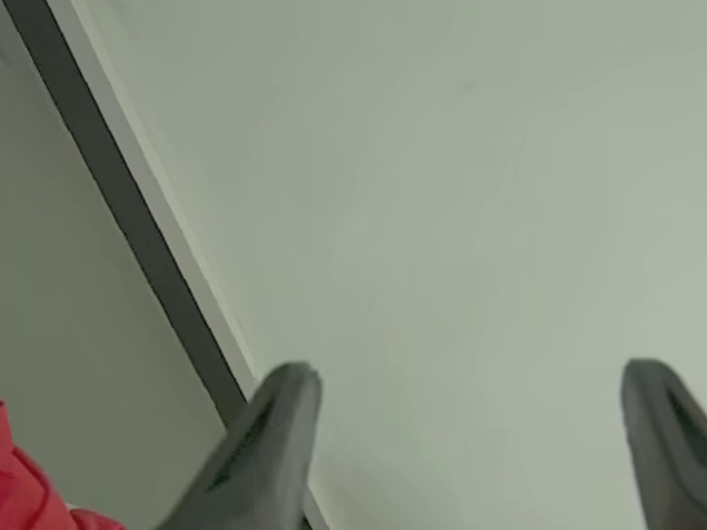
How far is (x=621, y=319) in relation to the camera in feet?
2.281

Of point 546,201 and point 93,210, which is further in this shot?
point 93,210

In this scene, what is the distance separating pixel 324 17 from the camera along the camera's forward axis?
0.632m

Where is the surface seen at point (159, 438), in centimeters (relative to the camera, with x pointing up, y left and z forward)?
(-17.8, 19.6, 78.8)

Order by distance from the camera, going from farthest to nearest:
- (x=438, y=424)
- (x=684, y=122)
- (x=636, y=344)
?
1. (x=438, y=424)
2. (x=636, y=344)
3. (x=684, y=122)

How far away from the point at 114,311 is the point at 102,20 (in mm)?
266

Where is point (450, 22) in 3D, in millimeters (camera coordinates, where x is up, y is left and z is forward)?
(193, -79, 607)

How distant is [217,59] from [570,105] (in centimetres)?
30.1

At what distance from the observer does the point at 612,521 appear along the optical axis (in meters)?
0.822

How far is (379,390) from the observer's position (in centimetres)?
81.1

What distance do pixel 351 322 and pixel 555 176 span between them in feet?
0.847

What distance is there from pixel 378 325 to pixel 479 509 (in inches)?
10.81

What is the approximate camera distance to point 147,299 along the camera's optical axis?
806 mm

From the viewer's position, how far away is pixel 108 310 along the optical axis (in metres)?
0.755

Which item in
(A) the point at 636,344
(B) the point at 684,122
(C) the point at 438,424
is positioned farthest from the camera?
(C) the point at 438,424

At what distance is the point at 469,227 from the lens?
689 millimetres

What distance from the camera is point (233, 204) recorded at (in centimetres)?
74.2

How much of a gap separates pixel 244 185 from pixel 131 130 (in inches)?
4.31

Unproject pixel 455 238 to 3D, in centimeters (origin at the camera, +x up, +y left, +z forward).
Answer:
(2.5, -9.6, 69.8)

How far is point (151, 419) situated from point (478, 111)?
44.7 cm

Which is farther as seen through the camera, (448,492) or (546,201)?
(448,492)

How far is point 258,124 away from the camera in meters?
0.695
